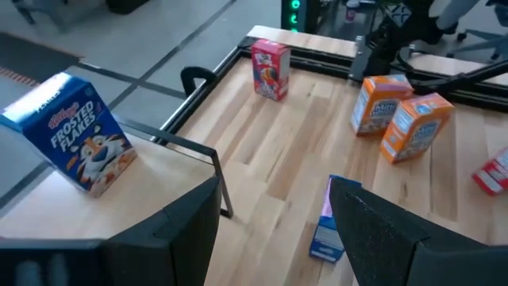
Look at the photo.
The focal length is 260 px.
The orange cereal box at x=386, y=90 closer than 80 cm to the fingertips? (Y/N)

Y

Find the gripper-frame vertical offset from the pointing axis to the blue box at x=327, y=247. In cm, please. Roughly is fine.

down: 18 cm

In order to align with the blue box at x=327, y=247, should the arm translate left or right?

right

